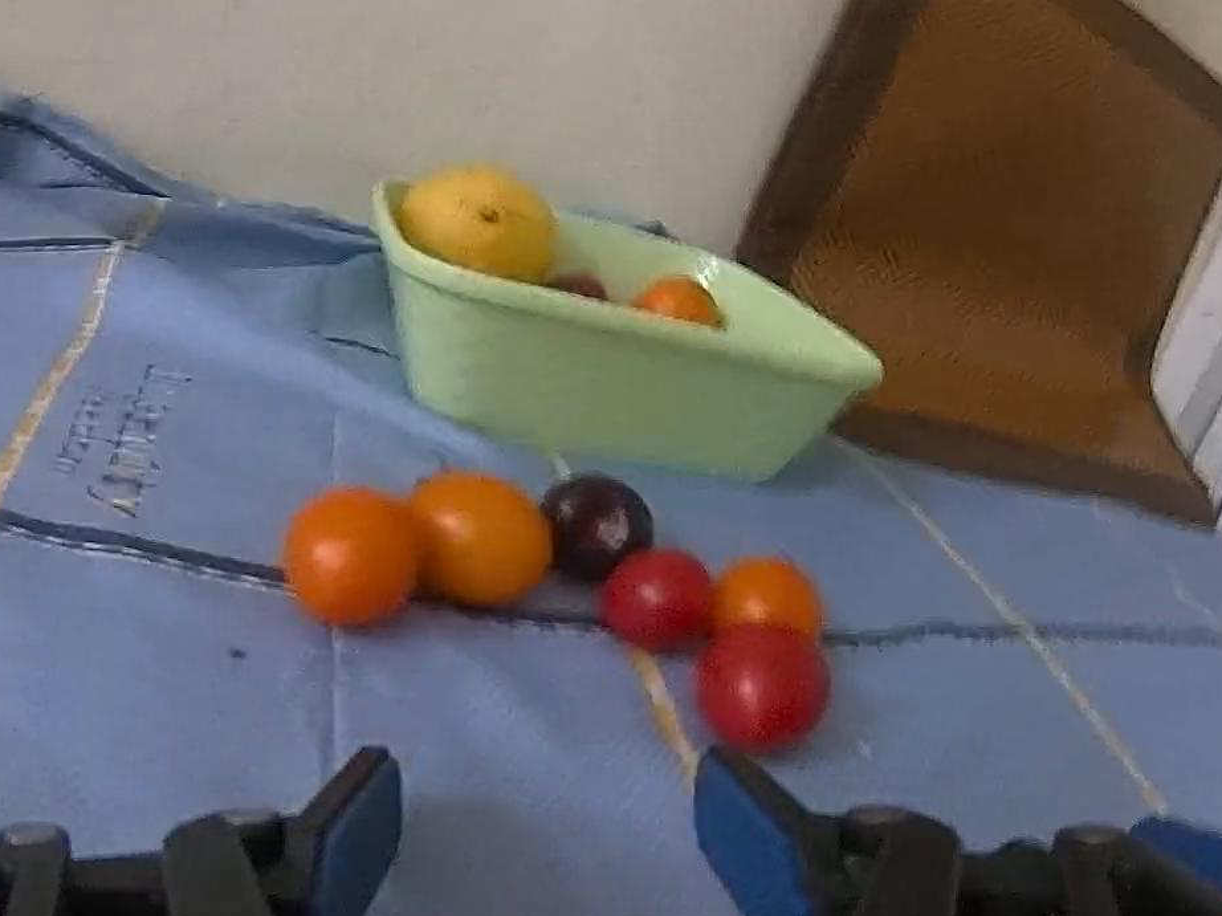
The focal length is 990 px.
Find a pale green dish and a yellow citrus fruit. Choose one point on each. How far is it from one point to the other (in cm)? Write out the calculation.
Pale green dish: at (563, 373), depth: about 29.1 cm
Yellow citrus fruit: at (475, 218), depth: about 35.8 cm
Gap across the image: about 7.9 cm
Depth gap = 35.8 - 29.1 = 6.7 cm
Straight-line distance = sqrt(gap across the image^2 + depth gap^2) = sqrt(7.9^2 + 6.7^2) = 10.4 cm
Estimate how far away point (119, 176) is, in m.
0.38
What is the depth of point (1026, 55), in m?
0.45
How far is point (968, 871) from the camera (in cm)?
9.5
